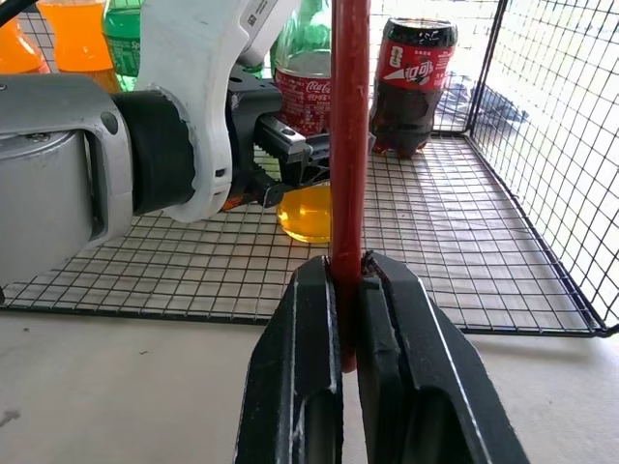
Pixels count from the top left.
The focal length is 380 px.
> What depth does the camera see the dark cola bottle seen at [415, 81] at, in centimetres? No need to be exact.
30 centimeters.
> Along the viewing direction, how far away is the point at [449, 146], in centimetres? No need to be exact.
39 centimeters.
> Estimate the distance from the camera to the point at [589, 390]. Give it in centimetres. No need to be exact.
18 centimeters.
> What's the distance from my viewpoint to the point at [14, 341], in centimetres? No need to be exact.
20 centimeters.
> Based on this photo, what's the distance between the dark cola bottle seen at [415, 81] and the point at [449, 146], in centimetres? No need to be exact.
11 centimeters.
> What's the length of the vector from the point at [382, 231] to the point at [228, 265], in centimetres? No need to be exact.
11 centimeters.
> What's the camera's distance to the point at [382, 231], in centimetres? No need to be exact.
28 centimeters.
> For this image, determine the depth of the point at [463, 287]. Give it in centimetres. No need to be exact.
23 centimeters.
